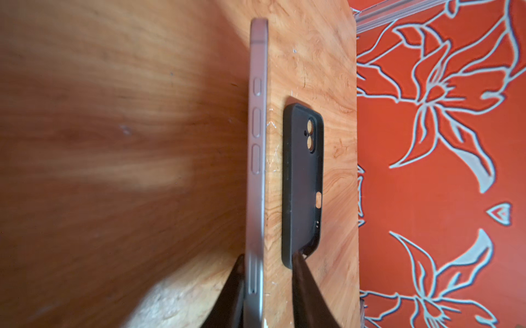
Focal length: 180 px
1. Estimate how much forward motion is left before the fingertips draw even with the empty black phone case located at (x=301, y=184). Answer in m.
roughly 0.10 m
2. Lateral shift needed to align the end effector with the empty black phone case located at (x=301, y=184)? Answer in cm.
right 4 cm
